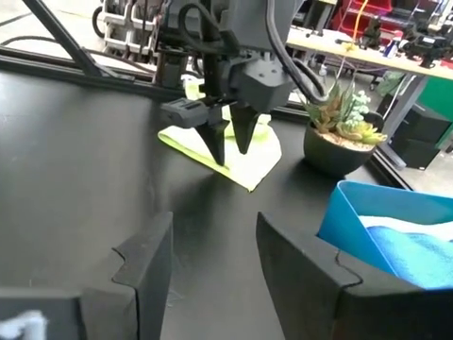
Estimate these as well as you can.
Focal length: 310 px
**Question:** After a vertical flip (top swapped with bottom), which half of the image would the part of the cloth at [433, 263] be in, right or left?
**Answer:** right

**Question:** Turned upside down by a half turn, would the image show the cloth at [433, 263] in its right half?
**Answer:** no

